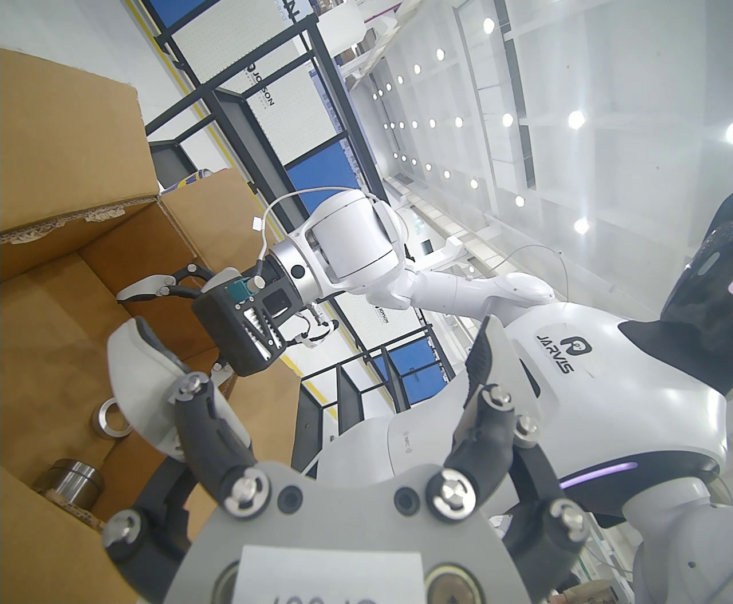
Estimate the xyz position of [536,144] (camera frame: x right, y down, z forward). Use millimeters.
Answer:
(3266, -2841, 4618)

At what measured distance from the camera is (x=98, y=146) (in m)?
0.23

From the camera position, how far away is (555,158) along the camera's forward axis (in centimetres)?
444.0

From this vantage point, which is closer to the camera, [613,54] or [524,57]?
[613,54]

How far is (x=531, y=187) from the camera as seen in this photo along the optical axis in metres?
5.12

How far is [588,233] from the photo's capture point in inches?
175.82

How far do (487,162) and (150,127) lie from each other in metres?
6.45

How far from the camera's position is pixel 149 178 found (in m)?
0.30

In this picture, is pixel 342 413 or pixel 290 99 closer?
pixel 342 413

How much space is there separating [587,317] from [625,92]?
5.27 metres

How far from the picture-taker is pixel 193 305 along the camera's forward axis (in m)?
0.18

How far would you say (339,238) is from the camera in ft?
0.95

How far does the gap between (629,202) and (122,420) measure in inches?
231.61

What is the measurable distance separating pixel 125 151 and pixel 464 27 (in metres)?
6.74

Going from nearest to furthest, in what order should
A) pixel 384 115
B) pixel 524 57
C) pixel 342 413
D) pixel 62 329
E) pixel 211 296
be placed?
pixel 211 296
pixel 62 329
pixel 342 413
pixel 524 57
pixel 384 115

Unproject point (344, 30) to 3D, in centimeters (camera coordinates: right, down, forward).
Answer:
(-9.7, -452.9, 422.7)

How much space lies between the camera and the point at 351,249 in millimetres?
291

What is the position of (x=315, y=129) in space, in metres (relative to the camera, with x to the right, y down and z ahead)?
(-0.324, -1.635, 2.487)

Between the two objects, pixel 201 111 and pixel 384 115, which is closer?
pixel 201 111

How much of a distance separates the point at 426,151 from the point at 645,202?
480.6 cm

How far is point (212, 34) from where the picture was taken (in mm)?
2085

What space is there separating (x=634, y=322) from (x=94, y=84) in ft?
2.30

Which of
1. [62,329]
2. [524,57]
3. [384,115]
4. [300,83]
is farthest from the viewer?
[384,115]
